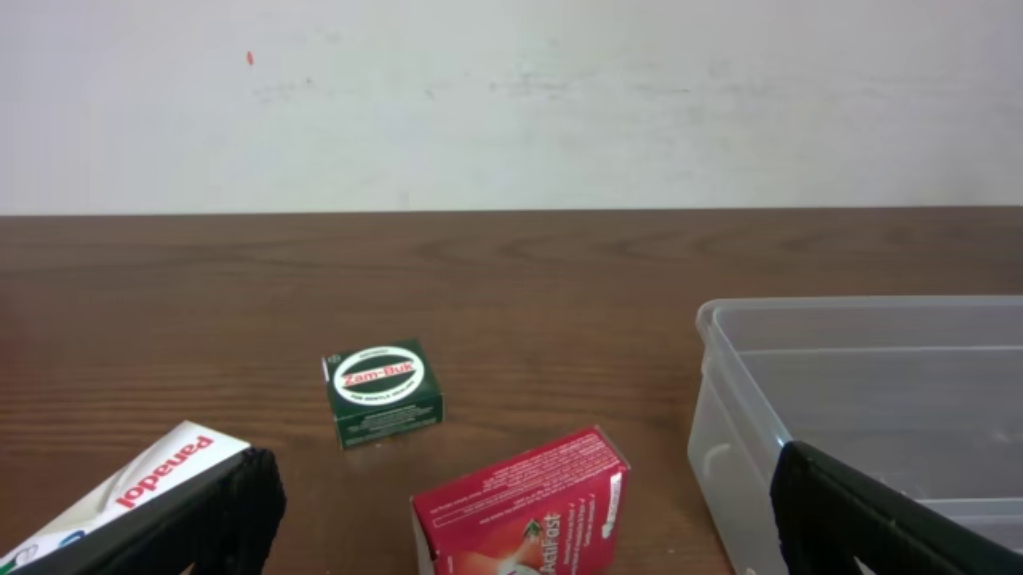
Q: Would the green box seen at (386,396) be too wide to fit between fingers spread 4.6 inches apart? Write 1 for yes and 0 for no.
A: 0
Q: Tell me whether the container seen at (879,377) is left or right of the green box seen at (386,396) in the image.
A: right
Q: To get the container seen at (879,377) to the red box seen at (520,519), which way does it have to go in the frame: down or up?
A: down
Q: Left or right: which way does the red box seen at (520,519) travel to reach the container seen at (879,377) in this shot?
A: right
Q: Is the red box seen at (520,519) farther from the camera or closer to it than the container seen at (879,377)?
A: closer
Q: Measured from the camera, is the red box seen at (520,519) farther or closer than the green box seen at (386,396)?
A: closer
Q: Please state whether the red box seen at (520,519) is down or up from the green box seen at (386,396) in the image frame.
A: down
